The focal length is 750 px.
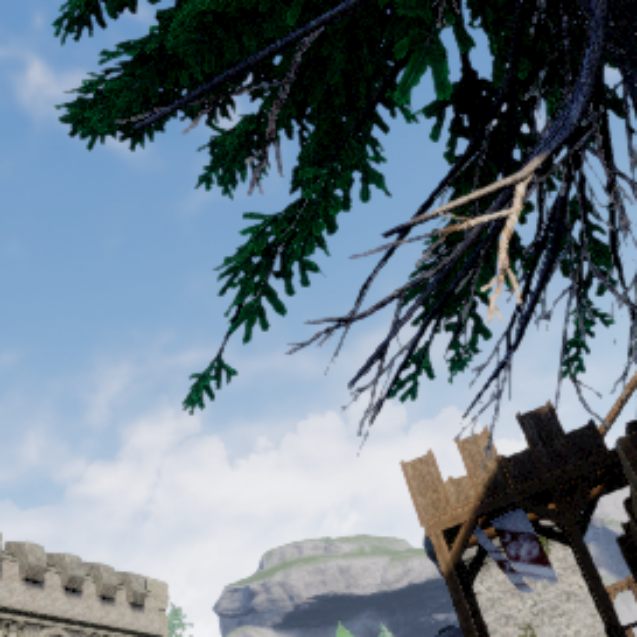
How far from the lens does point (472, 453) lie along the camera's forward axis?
22.5m

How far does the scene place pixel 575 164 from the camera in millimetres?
2988

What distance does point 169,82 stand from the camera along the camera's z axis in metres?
4.09

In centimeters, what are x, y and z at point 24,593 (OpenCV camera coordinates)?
(-1381, 1339, 3694)

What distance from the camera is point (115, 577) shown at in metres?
43.5

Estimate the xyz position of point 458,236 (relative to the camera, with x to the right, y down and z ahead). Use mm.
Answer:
(772, -422, 3961)

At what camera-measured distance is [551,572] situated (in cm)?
2027

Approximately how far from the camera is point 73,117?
4.21 metres

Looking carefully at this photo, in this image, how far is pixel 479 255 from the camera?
118 inches

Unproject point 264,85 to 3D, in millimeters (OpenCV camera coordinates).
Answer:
(-112, -554, 1883)

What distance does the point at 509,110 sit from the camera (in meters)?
3.40

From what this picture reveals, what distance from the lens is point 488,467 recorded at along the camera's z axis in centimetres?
2213
